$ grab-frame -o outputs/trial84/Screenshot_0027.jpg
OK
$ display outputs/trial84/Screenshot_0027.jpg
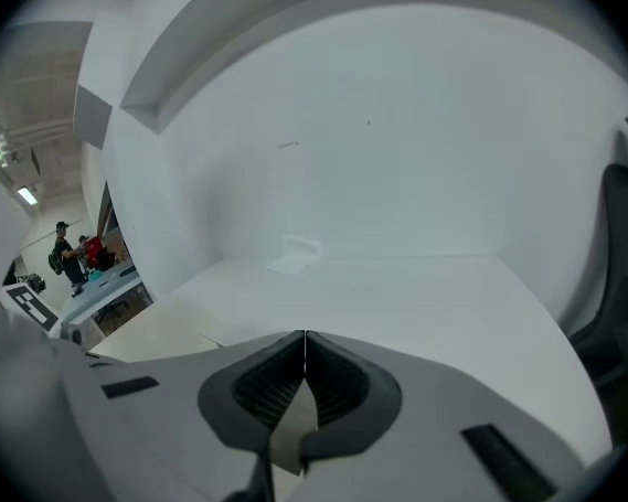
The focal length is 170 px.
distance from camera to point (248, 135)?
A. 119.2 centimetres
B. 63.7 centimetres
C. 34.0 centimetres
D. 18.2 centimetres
C.
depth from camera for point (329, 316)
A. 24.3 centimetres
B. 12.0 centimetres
A.
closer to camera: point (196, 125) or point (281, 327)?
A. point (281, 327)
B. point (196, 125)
A.
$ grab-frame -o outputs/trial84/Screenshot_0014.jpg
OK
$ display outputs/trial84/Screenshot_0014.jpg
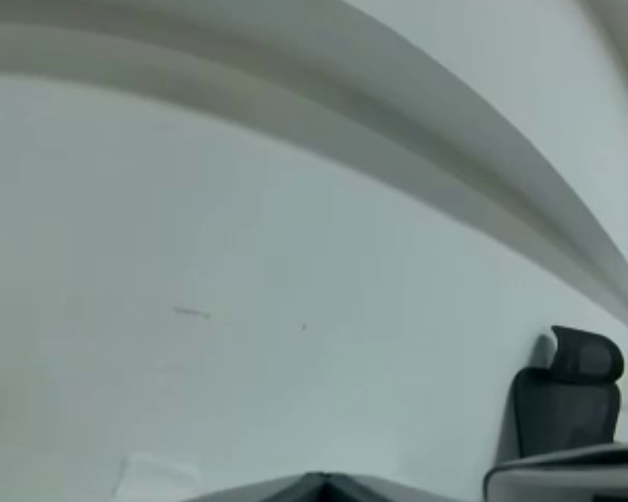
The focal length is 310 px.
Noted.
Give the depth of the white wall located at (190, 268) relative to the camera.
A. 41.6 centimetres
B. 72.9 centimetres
A.
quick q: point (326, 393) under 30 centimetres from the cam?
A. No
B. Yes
A.
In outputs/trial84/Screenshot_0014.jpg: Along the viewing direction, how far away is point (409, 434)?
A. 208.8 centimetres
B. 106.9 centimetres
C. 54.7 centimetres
C.
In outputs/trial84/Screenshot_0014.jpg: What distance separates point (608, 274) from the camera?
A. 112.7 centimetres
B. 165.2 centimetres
A.
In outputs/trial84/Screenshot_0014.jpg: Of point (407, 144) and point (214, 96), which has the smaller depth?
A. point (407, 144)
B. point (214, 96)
B.
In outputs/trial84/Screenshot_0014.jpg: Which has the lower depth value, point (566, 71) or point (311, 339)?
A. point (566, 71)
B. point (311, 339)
B.
